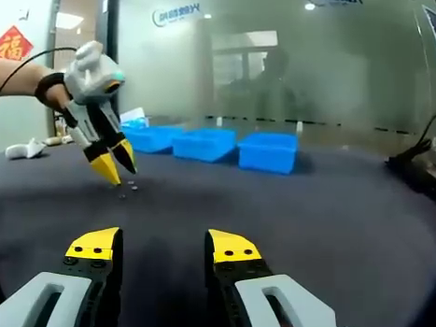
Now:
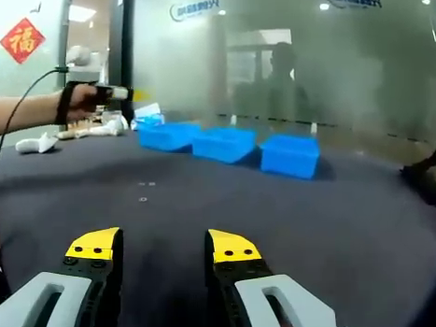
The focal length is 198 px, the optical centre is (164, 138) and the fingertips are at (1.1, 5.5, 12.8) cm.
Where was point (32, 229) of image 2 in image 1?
[24, 234]
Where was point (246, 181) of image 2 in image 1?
[227, 179]
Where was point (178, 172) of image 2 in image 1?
[162, 172]
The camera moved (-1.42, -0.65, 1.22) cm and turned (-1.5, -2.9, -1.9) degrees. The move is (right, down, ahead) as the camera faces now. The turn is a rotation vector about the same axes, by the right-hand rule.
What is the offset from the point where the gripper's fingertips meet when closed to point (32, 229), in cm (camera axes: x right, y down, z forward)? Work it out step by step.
Match in image 1: (24, 234)
Lens distortion: too large to triangulate
Estimated depth ≈ 17.1 cm
Right of the camera ≈ -15.1 cm
Down from the camera ≈ 10.4 cm
Offset = (right, down, depth) - fingertips = (-15.1, 10.4, 17.1) - (1.1, 5.5, 12.8) = (-16.2, 4.9, 4.3) cm
Between the fingers? no
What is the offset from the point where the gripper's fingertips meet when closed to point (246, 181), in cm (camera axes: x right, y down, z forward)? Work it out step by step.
Match in image 1: (227, 179)
Lens distortion: small
With the camera's turn undone = (227, 179) rotated by (1.5, 2.9, 1.9) degrees = (237, 177)
Parallax in x = 237 - 246 = -9 px, too small to triangulate
Estimated depth ≈ 31.2 cm
Right of the camera ≈ 13.8 cm
Down from the camera ≈ 7.4 cm
Offset = (right, down, depth) - fingertips = (13.8, 7.4, 31.2) - (1.1, 5.5, 12.8) = (12.7, 1.9, 18.4) cm
Between the fingers? no
